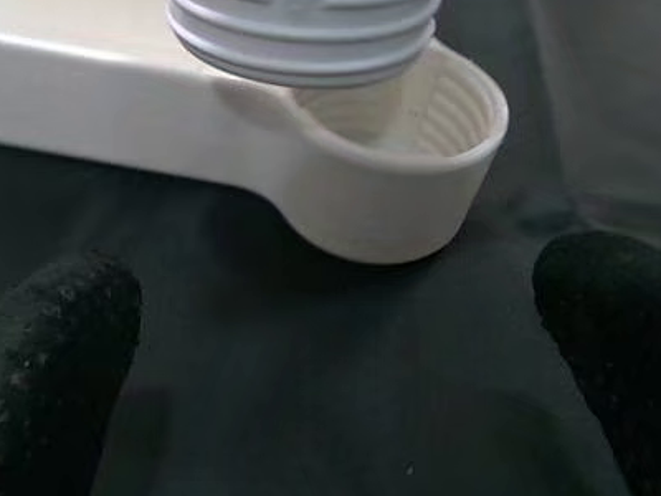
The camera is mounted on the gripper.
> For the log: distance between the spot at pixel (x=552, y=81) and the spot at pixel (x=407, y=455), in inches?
6.3in
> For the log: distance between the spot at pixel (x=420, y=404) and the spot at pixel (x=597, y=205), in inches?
3.6in
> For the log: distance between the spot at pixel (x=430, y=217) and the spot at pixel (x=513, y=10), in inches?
6.5in
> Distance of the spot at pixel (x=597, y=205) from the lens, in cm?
20.0cm
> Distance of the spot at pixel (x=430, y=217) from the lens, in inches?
6.0in
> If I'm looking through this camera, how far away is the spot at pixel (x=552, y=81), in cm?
24.3cm
